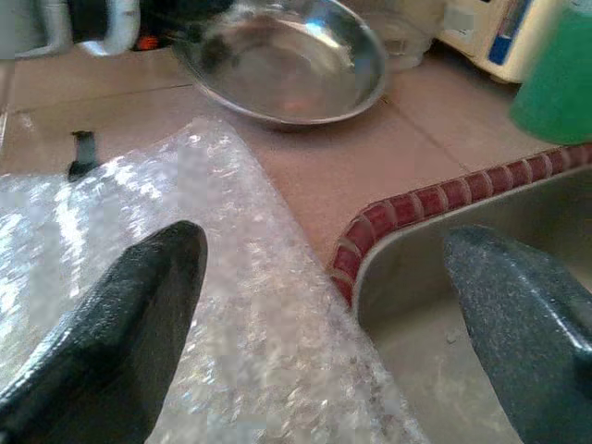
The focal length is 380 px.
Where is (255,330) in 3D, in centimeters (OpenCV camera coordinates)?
(-1.5, 4.2, 13.7)

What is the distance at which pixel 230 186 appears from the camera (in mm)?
197

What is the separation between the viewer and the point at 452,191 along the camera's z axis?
237 mm

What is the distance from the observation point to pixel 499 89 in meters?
0.325

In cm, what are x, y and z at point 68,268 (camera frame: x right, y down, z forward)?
(-9.7, 2.2, 15.8)

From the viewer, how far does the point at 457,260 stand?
0.297ft

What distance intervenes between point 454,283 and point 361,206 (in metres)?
0.130

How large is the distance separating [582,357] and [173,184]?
0.183 meters

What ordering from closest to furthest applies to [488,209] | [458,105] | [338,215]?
[338,215], [488,209], [458,105]

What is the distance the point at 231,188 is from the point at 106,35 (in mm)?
117

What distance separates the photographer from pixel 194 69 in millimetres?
264

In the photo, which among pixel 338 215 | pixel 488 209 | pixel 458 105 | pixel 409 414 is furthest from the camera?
pixel 458 105

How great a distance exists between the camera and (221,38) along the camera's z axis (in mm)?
312

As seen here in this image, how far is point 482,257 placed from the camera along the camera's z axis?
7.9 cm

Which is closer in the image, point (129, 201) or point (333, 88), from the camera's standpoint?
point (129, 201)

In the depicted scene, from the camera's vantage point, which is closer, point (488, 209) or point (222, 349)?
point (222, 349)

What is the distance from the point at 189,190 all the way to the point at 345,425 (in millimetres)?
134

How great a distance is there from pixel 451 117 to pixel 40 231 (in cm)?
28.6

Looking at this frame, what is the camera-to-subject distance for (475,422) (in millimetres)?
279

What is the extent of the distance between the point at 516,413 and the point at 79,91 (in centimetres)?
34.6

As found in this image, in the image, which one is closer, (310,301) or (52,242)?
(310,301)

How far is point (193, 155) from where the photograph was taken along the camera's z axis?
21.7 centimetres

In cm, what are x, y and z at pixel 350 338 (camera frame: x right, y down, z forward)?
(2.0, 4.4, 13.4)
